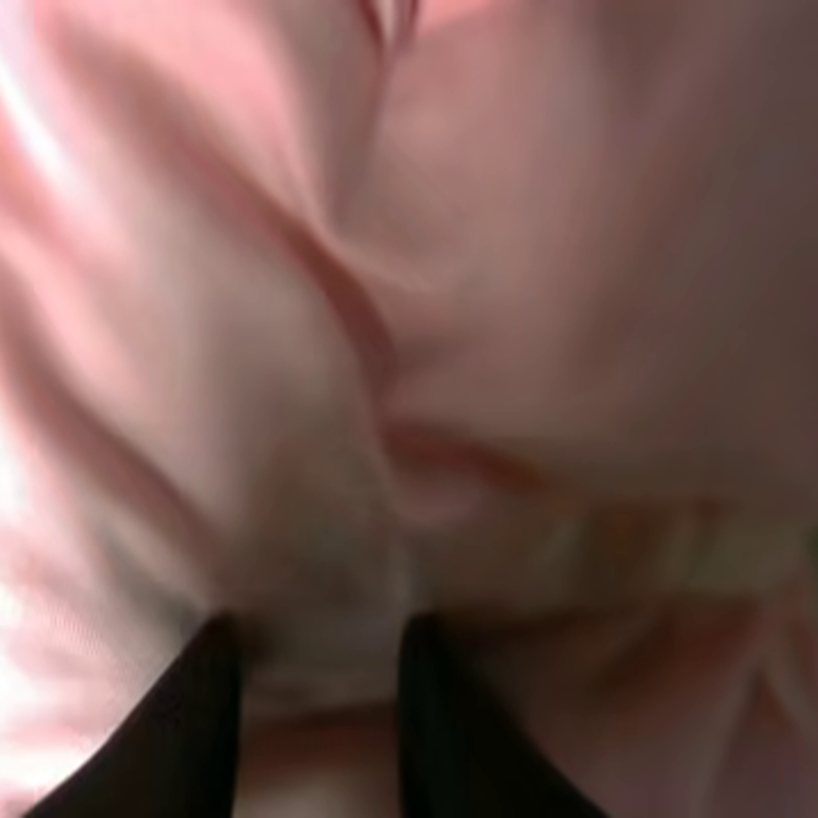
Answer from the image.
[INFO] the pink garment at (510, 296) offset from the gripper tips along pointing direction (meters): 0.014
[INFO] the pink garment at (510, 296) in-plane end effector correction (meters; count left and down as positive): -0.023, -0.046
